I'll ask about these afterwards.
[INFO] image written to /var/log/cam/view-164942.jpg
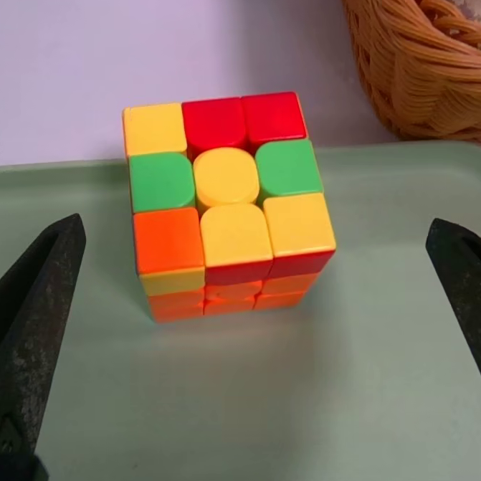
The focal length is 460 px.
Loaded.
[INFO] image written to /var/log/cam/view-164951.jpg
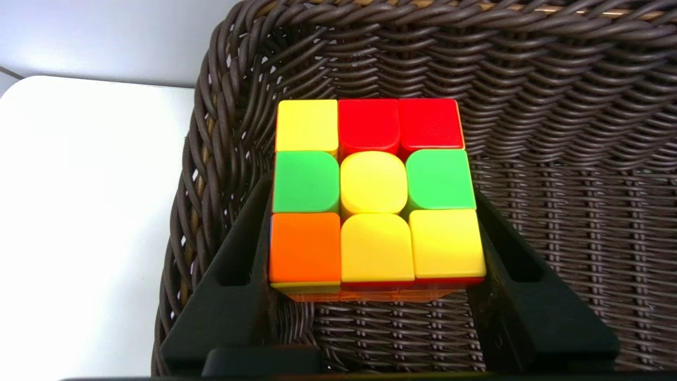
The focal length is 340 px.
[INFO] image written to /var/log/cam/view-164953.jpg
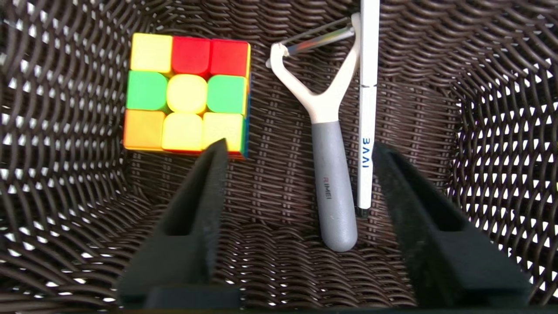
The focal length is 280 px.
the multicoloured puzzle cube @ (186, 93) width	5.8 cm
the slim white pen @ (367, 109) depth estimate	16.6 cm
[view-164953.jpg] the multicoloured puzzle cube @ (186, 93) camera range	13.4 cm
